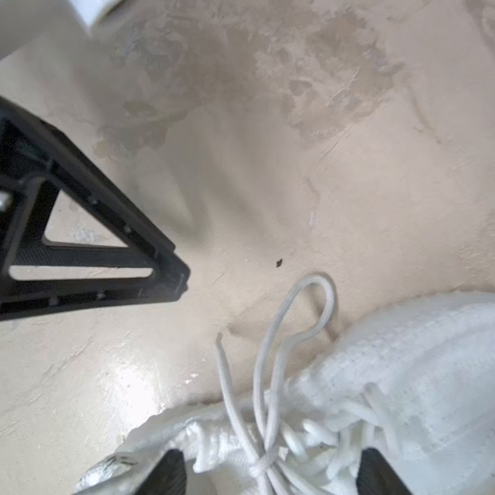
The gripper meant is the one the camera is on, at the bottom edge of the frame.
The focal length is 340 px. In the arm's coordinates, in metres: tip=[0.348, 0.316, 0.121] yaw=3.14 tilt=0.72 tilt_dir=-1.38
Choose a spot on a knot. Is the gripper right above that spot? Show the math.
Knot: at (258, 469)
Where the gripper would land: (287, 437)
Gap right in the picture ≈ -0.010 m
Gap up in the picture ≈ -0.009 m
Picture right, in the arm's axes = (cos(yaw), sin(yaw)) = (cos(3.14), sin(3.14)) = (-1.000, 0.002)
Picture up, in the arm's axes = (-sin(yaw), cos(yaw)) = (-0.002, -1.000)
Move = gap right · picture right + gap up · picture up = -0.010 · (-1.000, 0.002) + (-0.009) · (-0.002, -1.000) = (0.010, 0.009) m
Goal = tip + move = (0.348, 0.316) + (0.010, 0.009) = (0.358, 0.325) m
Distance to move = √(0.010² + 0.009²) = 0.013 m
Lined up (within 0.02 m)? 0.013 < 0.02, so yes
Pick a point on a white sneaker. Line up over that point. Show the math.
White sneaker: at (442, 383)
Where the gripper would land: (287, 437)
Gap right in the picture ≈ 0.071 m
Gap up in the picture ≈ 0.020 m
Picture right, in the arm's axes = (cos(yaw), sin(yaw)) = (cos(3.14), sin(3.14)) = (-1.000, 0.002)
Picture up, in the arm's axes = (-sin(yaw), cos(yaw)) = (-0.002, -1.000)
Move = gap right · picture right + gap up · picture up = 0.071 · (-1.000, 0.002) + 0.020 · (-0.002, -1.000) = (-0.071, -0.020) m
Goal = tip + move = (0.348, 0.316) + (-0.071, -0.020) = (0.277, 0.296) m
Distance to move = √((-0.071)² + (-0.020)²) = 0.074 m
Lined up before the move (within 0.02 m)? 0.074 ≥ 0.02, so no
